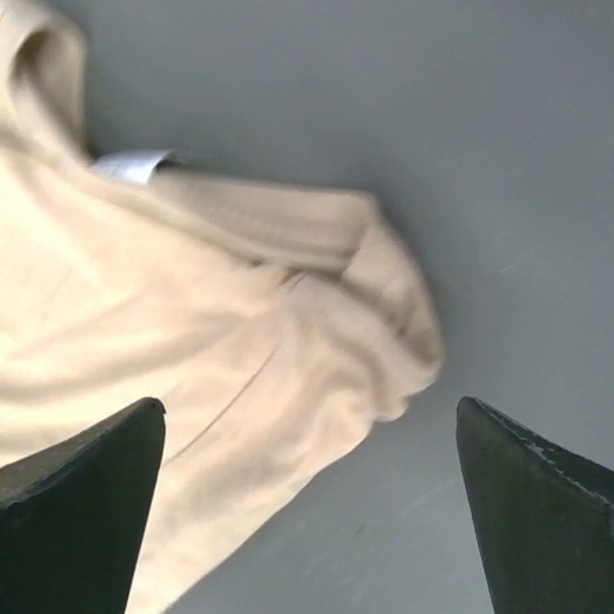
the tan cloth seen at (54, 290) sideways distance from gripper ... Left: 12.6 centimeters
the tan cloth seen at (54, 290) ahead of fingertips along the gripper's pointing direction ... 10.4 centimeters
